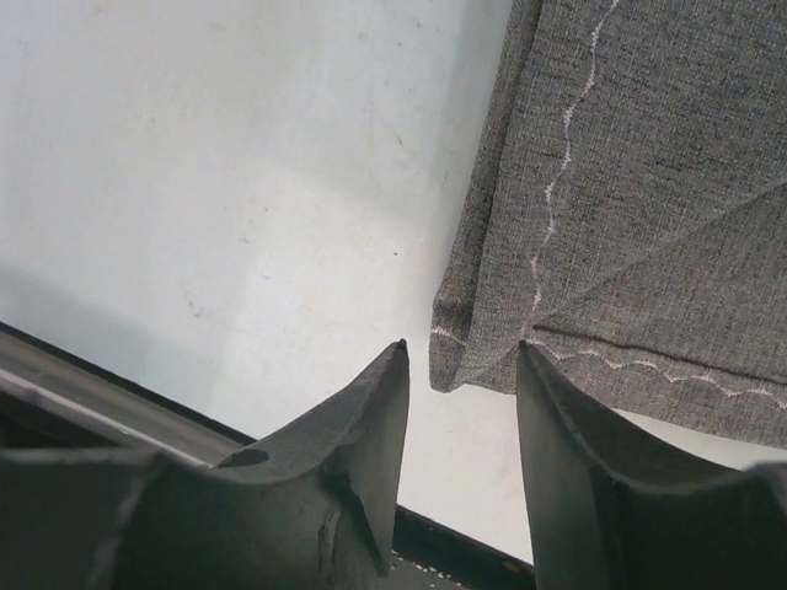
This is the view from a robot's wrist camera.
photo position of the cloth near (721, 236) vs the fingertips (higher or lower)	higher
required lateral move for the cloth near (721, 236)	right
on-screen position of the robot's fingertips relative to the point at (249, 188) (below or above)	below
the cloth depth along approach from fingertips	0.051 metres
